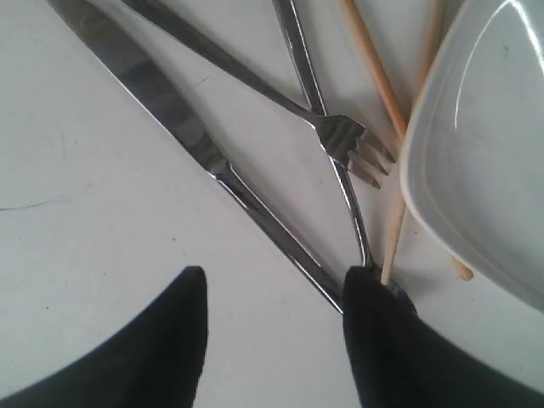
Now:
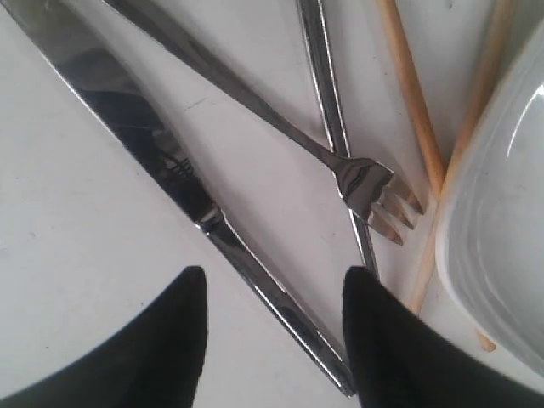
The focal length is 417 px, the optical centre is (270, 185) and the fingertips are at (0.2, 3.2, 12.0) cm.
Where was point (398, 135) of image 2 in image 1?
[365, 97]
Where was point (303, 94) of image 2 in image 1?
[284, 68]
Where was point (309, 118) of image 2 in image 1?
[292, 87]
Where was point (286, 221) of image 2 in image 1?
[281, 170]
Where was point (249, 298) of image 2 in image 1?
[257, 234]
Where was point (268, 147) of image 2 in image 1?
[261, 111]
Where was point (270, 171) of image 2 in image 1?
[265, 130]
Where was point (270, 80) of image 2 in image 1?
[258, 59]
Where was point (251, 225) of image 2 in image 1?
[253, 174]
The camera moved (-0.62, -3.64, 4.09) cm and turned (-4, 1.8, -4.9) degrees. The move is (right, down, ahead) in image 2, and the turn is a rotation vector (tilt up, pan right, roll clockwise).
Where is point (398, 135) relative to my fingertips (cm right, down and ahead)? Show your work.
In image 1: (365, 97)
Lens distortion: small
With the camera's turn undone = (365, 97) rotated by (4, -1.8, 4.9) degrees = (361, 75)
Shift in y = 75 - 135 = -60 px
Pixels from centre = 75 - 185 = -110 px
Depth = (focal length · move down - pixels from centre · move ahead) / shift = (417 · (-3.64) - (-110) · 4.09) / (-60) = (-1517.88 - (-449.9)) / (-60) = -1067.98 / (-60) = 17.8 cm
Right of the camera = (x - centre x) · depth / focal length = (398 - 270) · 17.8 / 417 = 5.5 cm
Down from the camera = (y - centre y) · depth / focal length = (135 - 185) · 17.8 / 417 = -2.1 cm
Offset = (right, down, depth) - fingertips = (5.5, -2.1, 17.8) - (0.2, 3.2, 12.0) = (5.3, -5.3, 5.8) cm
Between the fingers? no
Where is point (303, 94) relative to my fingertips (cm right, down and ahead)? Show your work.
In image 1: (284, 68)
Lens distortion: small
With the camera's turn undone = (284, 68) rotated by (4, -1.8, 4.9) degrees = (282, 37)
Shift in y = 37 - 94 = -57 px
Pixels from centre = 37 - 185 = -148 px
Depth = (focal length · move down - pixels from centre · move ahead) / shift = (417 · (-3.64) - (-148) · 4.09) / (-57) = (-1517.88 - (-605.32)) / (-57) = -912.56 / (-57) = 16.0 cm
Right of the camera = (x - centre x) · depth / focal length = (303 - 270) · 16.0 / 417 = 1.3 cm
Down from the camera = (y - centre y) · depth / focal length = (94 - 185) · 16.0 / 417 = -3.5 cm
Offset = (right, down, depth) - fingertips = (1.3, -3.5, 16.0) - (0.2, 3.2, 12.0) = (1.1, -6.7, 4.0) cm
Between the fingers? no
